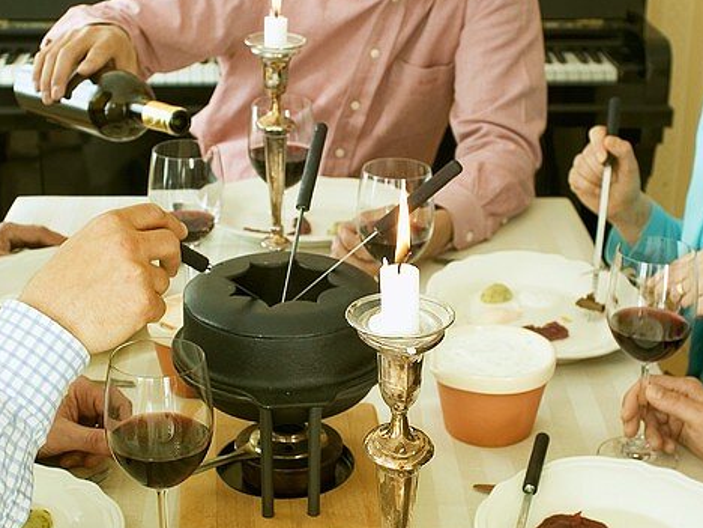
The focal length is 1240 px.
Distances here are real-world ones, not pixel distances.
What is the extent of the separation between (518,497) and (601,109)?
6.98 ft

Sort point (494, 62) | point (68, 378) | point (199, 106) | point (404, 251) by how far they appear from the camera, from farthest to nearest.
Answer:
point (199, 106)
point (494, 62)
point (68, 378)
point (404, 251)

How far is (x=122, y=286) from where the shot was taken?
46.5 inches

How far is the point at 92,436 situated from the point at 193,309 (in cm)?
25

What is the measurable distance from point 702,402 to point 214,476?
579 mm

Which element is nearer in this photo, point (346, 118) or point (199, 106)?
point (346, 118)

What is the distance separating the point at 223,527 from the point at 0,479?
26cm

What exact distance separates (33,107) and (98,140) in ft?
4.55

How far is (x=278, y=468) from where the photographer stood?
1320 millimetres

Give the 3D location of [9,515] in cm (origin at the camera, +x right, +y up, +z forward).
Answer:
(-30, -22, 110)

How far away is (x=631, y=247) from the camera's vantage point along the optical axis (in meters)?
1.49

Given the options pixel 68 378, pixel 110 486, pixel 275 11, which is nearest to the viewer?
pixel 68 378

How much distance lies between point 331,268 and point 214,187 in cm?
56

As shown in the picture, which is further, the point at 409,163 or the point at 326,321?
the point at 409,163

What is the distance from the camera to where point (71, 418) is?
4.73 ft

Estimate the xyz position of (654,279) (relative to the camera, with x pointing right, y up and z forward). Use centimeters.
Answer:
(35, -2, 144)

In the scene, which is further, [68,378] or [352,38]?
[352,38]

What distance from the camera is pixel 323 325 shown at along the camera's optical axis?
1.20 m

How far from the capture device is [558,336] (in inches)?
66.7

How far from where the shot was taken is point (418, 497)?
4.51ft

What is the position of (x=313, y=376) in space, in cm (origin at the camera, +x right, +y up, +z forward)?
(-4, -11, 120)

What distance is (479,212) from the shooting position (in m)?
2.07

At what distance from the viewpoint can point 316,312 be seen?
1.22 meters
